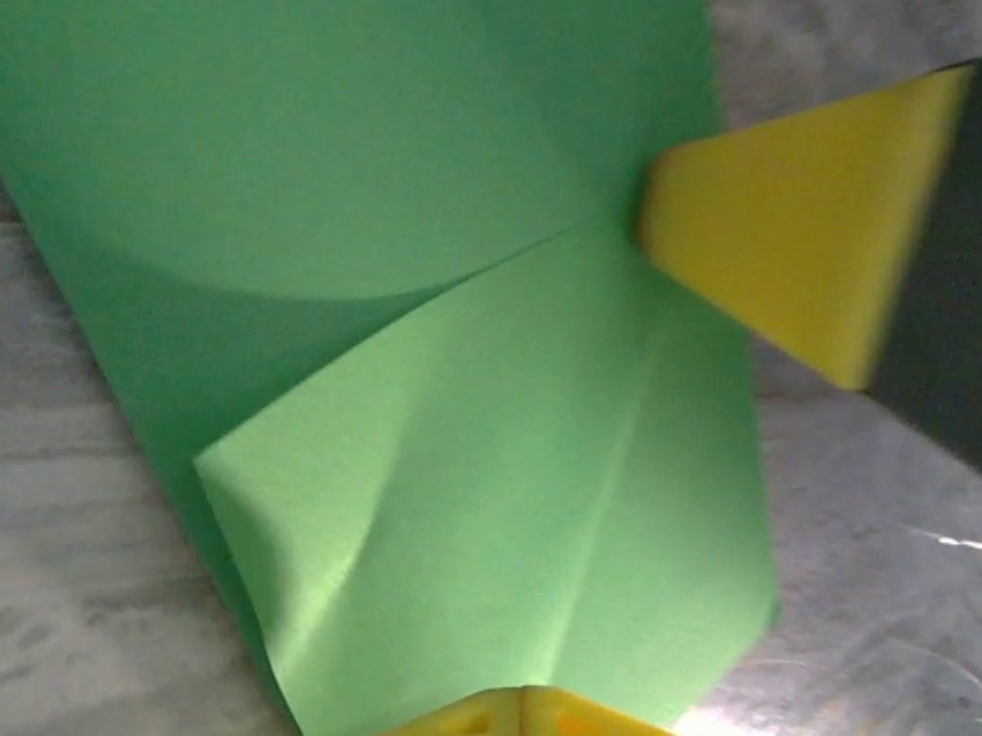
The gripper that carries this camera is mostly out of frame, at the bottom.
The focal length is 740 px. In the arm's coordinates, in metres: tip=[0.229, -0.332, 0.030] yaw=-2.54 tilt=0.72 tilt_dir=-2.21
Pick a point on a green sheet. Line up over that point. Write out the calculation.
Green sheet: pixel (507, 496)
Where the gripper would land: (444, 677)
Offset right in the picture ≈ 0.011 m
Offset up in the picture ≈ 0.025 m
Picture right, in the arm's axes = (cos(yaw), sin(yaw)) = (cos(-2.54), sin(-2.54)) = (-0.824, -0.566)
Picture up, in the arm's axes = (-sin(yaw), cos(yaw)) = (0.566, -0.824)
Move = offset right × picture right + offset up × picture up = 0.011 × (-0.824, -0.566) + 0.025 × (0.566, -0.824) = (0.005, -0.027) m
Target = tip + move = (0.229, -0.332) + (0.005, -0.027) = (0.234, -0.359) m
Length of the move = √(0.005² + (-0.027)²) = 0.027 m
Lined up before the move (within 0.02 m)? 0.027 ≥ 0.02, so no
